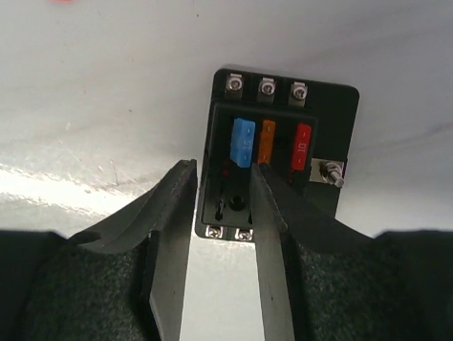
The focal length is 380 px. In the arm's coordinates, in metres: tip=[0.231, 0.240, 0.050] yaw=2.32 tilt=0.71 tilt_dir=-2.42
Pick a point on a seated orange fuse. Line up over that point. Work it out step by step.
Seated orange fuse: at (267, 136)
Spot straight below the gripper: (216, 154)
Gap right in the picture ≈ 0.022 m
Gap up in the picture ≈ 0.008 m
Picture right, in the arm's axes = (cos(yaw), sin(yaw)) = (cos(2.32), sin(2.32)) = (-0.681, 0.732)
Picture up, in the arm's axes = (-sin(yaw), cos(yaw)) = (-0.732, -0.681)
Move = gap right * picture right + gap up * picture up = 0.022 * (-0.681, 0.732) + 0.008 * (-0.732, -0.681) = (-0.021, 0.011) m
Goal = tip + move = (0.231, 0.240) + (-0.021, 0.011) = (0.210, 0.251) m
Distance to move = sqrt((-0.021)^2 + 0.011^2) = 0.024 m
Lined up before the move (within 0.02 m)? 0.024 >= 0.02, so no
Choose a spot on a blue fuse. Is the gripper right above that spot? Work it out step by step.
Blue fuse: at (243, 131)
Spot straight below the gripper: (216, 154)
Gap right in the picture ≈ 0.012 m
Gap up in the picture ≈ 0.011 m
Picture right, in the arm's axes = (cos(yaw), sin(yaw)) = (cos(2.32), sin(2.32)) = (-0.681, 0.732)
Picture up, in the arm's axes = (-sin(yaw), cos(yaw)) = (-0.732, -0.681)
Move = gap right * picture right + gap up * picture up = 0.012 * (-0.681, 0.732) + 0.011 * (-0.732, -0.681) = (-0.016, 0.001) m
Goal = tip + move = (0.231, 0.240) + (-0.016, 0.001) = (0.215, 0.241) m
Distance to move = sqrt((-0.016)^2 + 0.001^2) = 0.016 m
Lined up (within 0.02 m)? 0.016 < 0.02, so yes
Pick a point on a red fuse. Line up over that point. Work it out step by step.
Red fuse: at (305, 130)
Spot straight below the gripper: (216, 154)
Gap right in the picture ≈ 0.040 m
Gap up in the picture ≈ 0.011 m
Picture right, in the arm's axes = (cos(yaw), sin(yaw)) = (cos(2.32), sin(2.32)) = (-0.681, 0.732)
Picture up, in the arm's axes = (-sin(yaw), cos(yaw)) = (-0.732, -0.681)
Move = gap right * picture right + gap up * picture up = 0.040 * (-0.681, 0.732) + 0.011 * (-0.732, -0.681) = (-0.035, 0.022) m
Goal = tip + move = (0.231, 0.240) + (-0.035, 0.022) = (0.196, 0.262) m
Distance to move = sqrt((-0.035)^2 + 0.022^2) = 0.041 m
Lined up before the move (within 0.02 m)? 0.041 >= 0.02, so no
